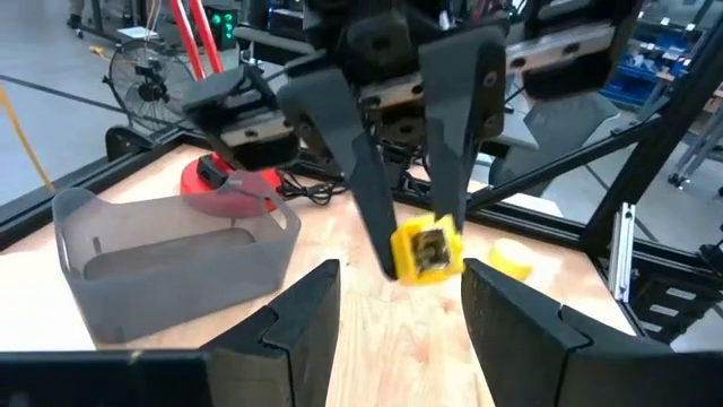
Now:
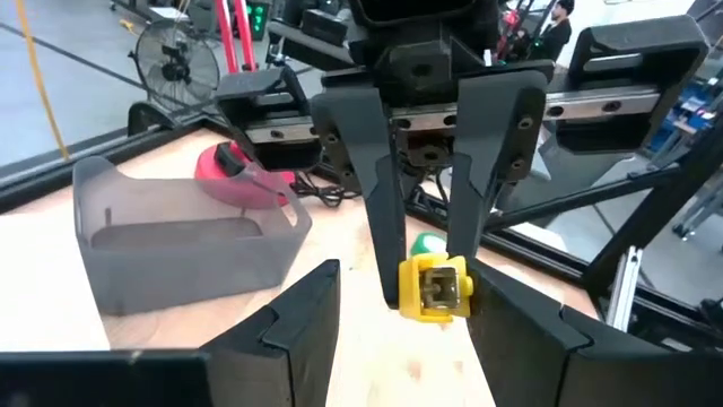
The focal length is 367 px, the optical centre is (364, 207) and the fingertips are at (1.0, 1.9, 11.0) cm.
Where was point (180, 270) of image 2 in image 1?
[174, 289]
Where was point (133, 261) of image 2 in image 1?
[125, 287]
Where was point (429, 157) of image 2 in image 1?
[405, 131]
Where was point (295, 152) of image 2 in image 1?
[272, 147]
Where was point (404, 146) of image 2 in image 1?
[379, 124]
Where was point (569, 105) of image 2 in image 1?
[531, 55]
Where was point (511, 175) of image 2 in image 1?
[485, 134]
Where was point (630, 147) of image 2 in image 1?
[594, 86]
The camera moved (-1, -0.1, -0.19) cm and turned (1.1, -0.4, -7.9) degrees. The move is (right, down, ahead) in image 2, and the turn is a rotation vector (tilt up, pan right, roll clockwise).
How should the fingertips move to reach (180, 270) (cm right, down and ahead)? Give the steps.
Match in image 1: (174, 289)
Lens distortion: small
Without the rotation = (174, 289) rotated by (-1.1, 0.4, 7.9) degrees = (167, 269)
Shift in x = 167 − 180 = -13 px
Pixels from centre = 167 − 364 = -197 px
Depth = (focal length × move right − pixels from centre × move ahead) ÷ shift = (367 × (-1) − (-197) × (-0.19)) ÷ (-13) = (-367 − 37.43) ÷ (-13) = -404.43 ÷ (-13) = 31.1 cm
Right of the camera = (x − centre x) × depth ÷ focal length = (180 − 364) × 31.1 ÷ 367 = -15.6 cm
Down from the camera = (y − centre y) × depth ÷ focal length = (270 − 207) × 31.1 ÷ 367 = 5.3 cm
Offset = (right, down, depth) − fingertips = (-15.6, 5.3, 31.1) − (1.0, 1.9, 11.0) = (-16.6, 3.4, 20.1) cm
Would the fingertips close on that exact spot? no
